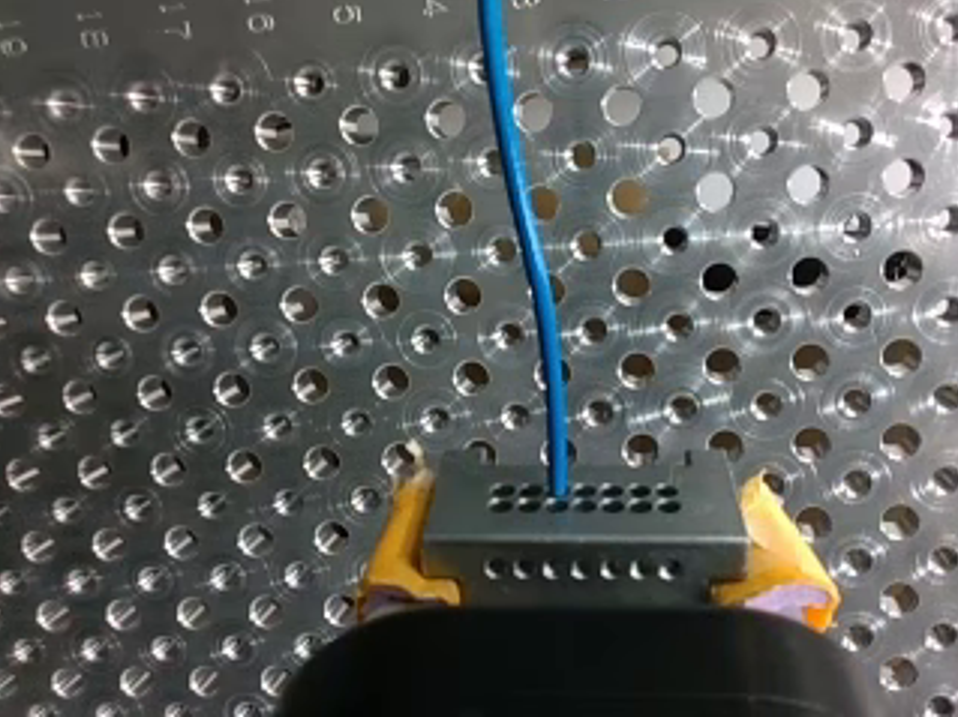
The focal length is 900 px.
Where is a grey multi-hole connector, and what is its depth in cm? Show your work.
Position in the image: (632, 544)
Opposite edges: (424, 529), (743, 529)
Span in the image = 743 - 424 = 319 px
Physical span ≈ 4.2 cm
Distance = focal length · physical span / span in the image = 900 · 4.2 / 319 = 11.8 cm
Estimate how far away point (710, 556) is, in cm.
11.6
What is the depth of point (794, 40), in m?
0.194
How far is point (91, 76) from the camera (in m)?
0.209
